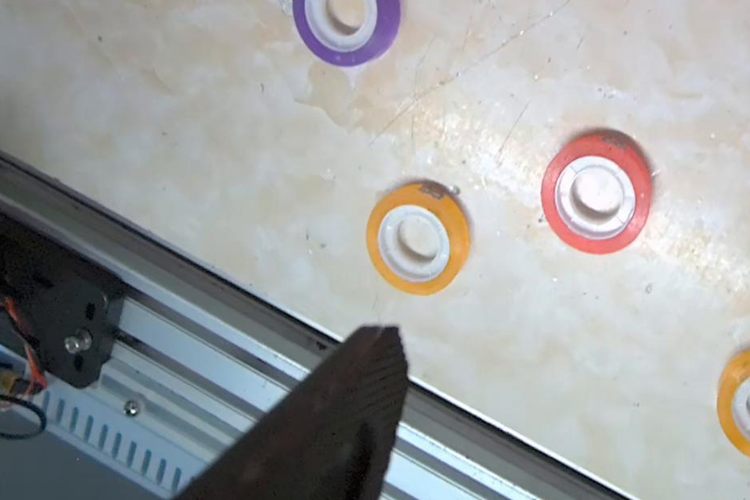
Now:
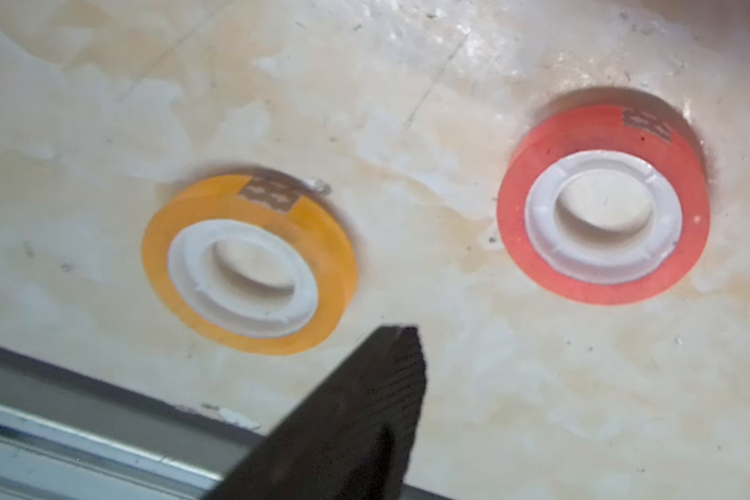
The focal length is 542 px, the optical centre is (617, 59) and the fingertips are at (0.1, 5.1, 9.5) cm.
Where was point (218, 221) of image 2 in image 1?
[405, 206]
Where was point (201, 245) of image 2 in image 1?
[394, 224]
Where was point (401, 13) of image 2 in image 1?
[499, 93]
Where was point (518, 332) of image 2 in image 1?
[555, 285]
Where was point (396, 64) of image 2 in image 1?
[496, 119]
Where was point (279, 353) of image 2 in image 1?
[424, 294]
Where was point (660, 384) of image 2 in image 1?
[641, 327]
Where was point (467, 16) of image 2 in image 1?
[528, 93]
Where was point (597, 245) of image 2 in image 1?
[594, 219]
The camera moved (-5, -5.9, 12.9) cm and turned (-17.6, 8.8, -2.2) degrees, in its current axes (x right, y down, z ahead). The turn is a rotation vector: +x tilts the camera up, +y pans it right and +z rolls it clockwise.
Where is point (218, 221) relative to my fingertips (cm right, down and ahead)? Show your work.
Match in image 1: (405, 206)
Lens distortion: small
Corrected for the turn = (405, 206) rotated by (17.6, -8.8, 2.2) degrees = (308, 30)
Shift in y = 30 - 221 = -191 px
Pixels from centre = 30 - 59 = -29 px
Depth = (focal length * move down - pixels from centre * move ahead) / shift = (542 * (-5.9) - (-29) * 12.9) / (-191) = (-3197.8 - (-374.1)) / (-191) = -2823.7 / (-191) = 14.8 cm
Right of the camera ~ -11.0 cm
Down from the camera ~ 4.1 cm
Offset = (right, down, depth) - fingertips = (-11.0, 4.1, 14.8) - (0.1, 5.1, 9.5) = (-11.1, -1.0, 5.3) cm
Between the fingers? no
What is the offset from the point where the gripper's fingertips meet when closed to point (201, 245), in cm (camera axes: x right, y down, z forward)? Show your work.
Match in image 1: (394, 224)
Lens distortion: small
Corrected for the turn = (394, 224) rotated by (17.6, -8.8, 2.2) degrees = (298, 48)
Shift in y = 48 - 245 = -197 px
Pixels from centre = 48 - 59 = -11 px
Depth = (focal length * move down - pixels from centre * move ahead) / shift = (542 * (-5.9) - (-11) * 12.9) / (-197) = (-3197.8 - (-141.9)) / (-197) = -3055.9 / (-197) = 15.5 cm
Right of the camera ~ -12.0 cm
Down from the camera ~ 5.0 cm
Offset = (right, down, depth) - fingertips = (-12.0, 5.0, 15.5) - (0.1, 5.1, 9.5) = (-12.1, -0.1, 6.0) cm
Between the fingers? no
